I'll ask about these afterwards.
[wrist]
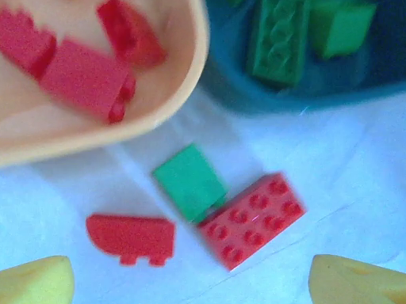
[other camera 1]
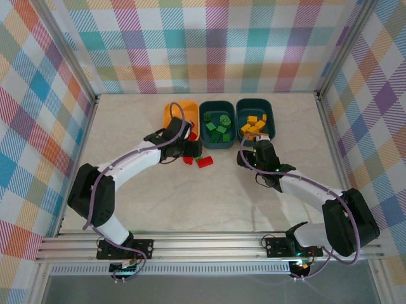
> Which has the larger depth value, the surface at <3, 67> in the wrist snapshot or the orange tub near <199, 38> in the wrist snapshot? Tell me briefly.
The surface at <3, 67> in the wrist snapshot lies farther out.
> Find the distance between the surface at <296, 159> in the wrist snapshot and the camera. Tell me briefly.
Maybe 22.6 centimeters.
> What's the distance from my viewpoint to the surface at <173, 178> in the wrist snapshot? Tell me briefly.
18.8 centimeters, roughly.
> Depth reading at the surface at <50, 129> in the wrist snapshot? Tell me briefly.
That's 18.6 centimeters.
